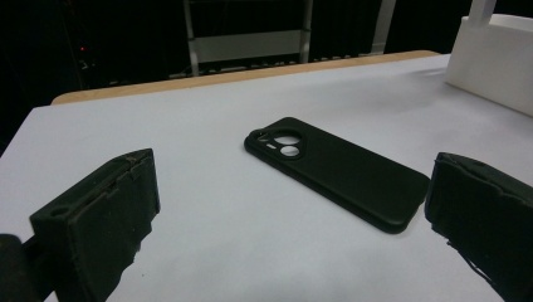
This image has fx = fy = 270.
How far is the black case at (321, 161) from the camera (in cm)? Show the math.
Physical size ≈ 15.9 cm
Endpoints: (258, 130), (417, 209)
Size in pixels = sqrt((417 - 258)^2 + (209 - 130)^2) = 178 px
Depth = focal length * physical size / size in pixels = 270 * 15.9 / 178 = 24.1 cm
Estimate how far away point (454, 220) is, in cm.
8.0
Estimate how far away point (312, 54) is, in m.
2.416
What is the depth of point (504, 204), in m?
0.065
